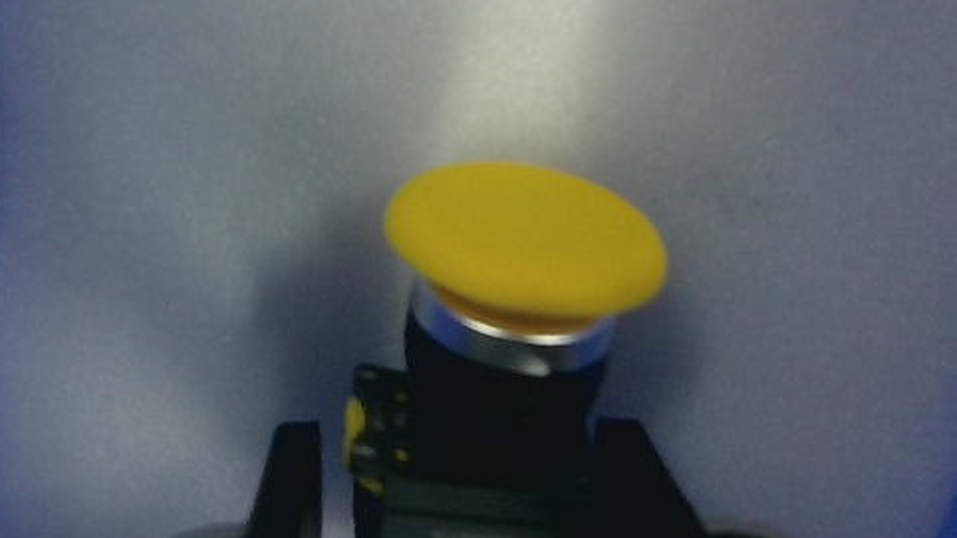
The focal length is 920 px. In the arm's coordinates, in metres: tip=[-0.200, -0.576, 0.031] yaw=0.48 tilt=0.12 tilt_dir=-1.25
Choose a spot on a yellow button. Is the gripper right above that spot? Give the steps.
Yellow button: at (533, 243)
Going straight down, the gripper lands at: (457, 475)
Error right in the picture ≈ 0.009 m
Error up in the picture ≈ 0.050 m
Picture right, in the arm's axes = (cos(yaw), sin(yaw)) = (cos(0.48), sin(0.48)) = (0.887, 0.462)
Picture up, in the arm's axes = (-sin(yaw), cos(yaw)) = (-0.462, 0.887)
Move = error right * picture right + error up * picture up = 0.009 * (0.887, 0.462) + 0.050 * (-0.462, 0.887) = (-0.015, 0.049) m
New position = tip + move = (-0.200, -0.576) + (-0.015, 0.049) = (-0.215, -0.527) m
Length of the move = sqrt((-0.015)^2 + 0.049^2) = 0.051 m
Lined up (within 0.02 m)? 0.051 >= 0.02, so no
